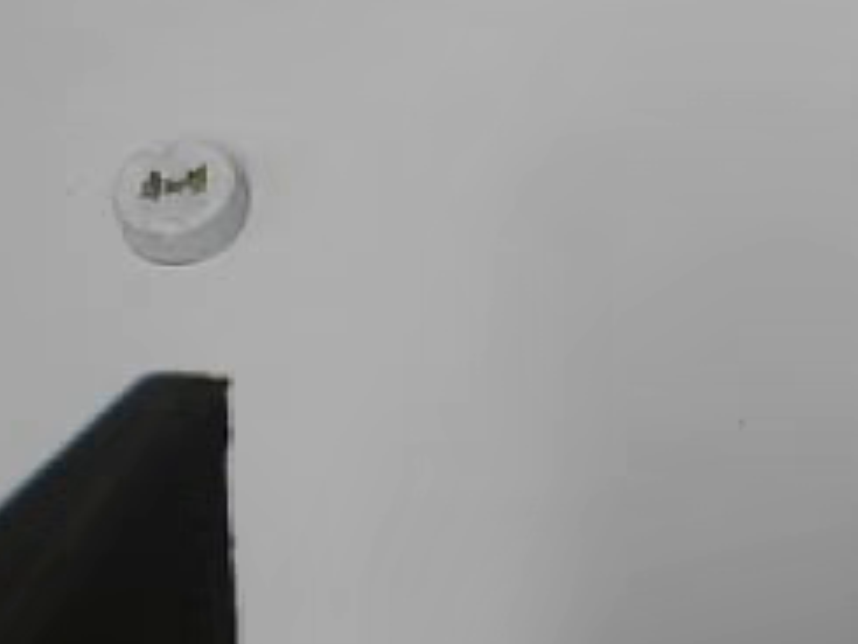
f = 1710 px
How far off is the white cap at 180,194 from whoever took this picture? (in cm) I'd say 39.1 centimeters.
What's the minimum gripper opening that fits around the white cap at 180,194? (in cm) It's about 2.9 centimeters across.
